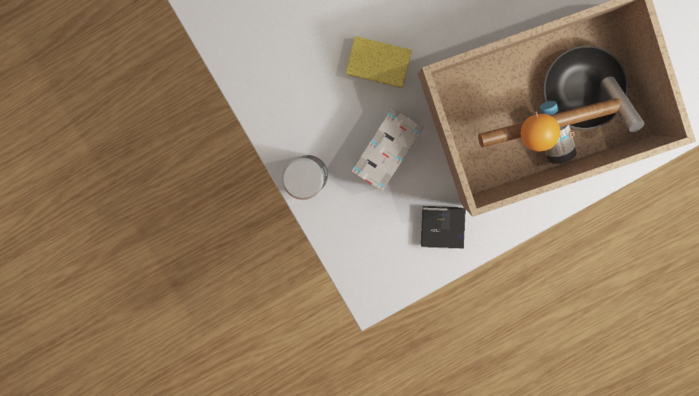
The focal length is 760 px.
The z-distance from the camera to the can near (304, 176) is 4.4 feet.
Measured from the camera, the hammer near (578, 115) is 4.3 feet away.
Of the spot at (85, 351) and the sponge near (378, 62), the lower depth value goes to the sponge near (378, 62).
The z-distance from the camera to the box near (443, 227) is 4.6 feet.
The vector from the box near (443, 227) to the hammer near (578, 115) has a length of 1.0 feet.
The spot at (636, 62) appears at a camera distance of 4.4 feet.
A string stretched from the can near (304, 176) to the sponge near (378, 62) would measure 0.8 feet.
Seen from the camera, the spot at (621, 195) lies further off than the spot at (487, 193) by about 2.3 feet.
